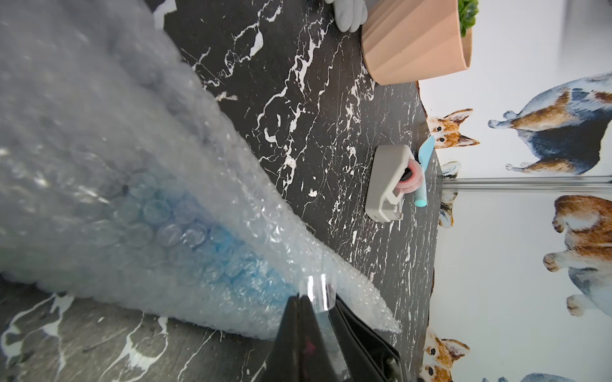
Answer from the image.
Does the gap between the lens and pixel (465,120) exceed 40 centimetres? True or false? True.
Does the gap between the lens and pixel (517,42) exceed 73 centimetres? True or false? False.
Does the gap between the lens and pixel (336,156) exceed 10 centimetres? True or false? True.
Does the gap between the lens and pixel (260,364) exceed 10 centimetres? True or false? True.
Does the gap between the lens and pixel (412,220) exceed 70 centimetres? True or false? False.
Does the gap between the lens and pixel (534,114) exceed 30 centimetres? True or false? True.
